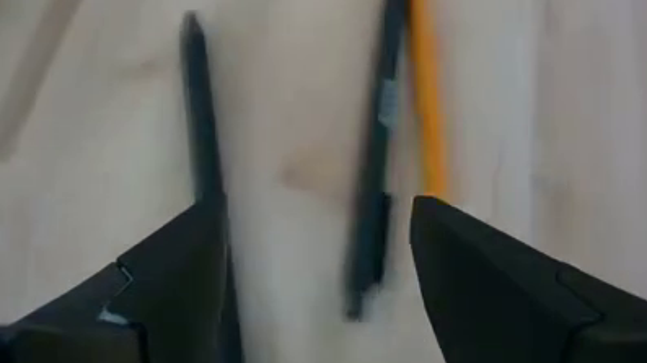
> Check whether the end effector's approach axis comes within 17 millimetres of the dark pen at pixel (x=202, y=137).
nope
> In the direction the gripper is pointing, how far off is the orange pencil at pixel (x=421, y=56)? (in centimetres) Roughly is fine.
11
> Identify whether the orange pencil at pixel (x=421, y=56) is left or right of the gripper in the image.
right
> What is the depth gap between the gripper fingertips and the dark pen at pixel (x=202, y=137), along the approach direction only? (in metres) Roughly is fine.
0.07
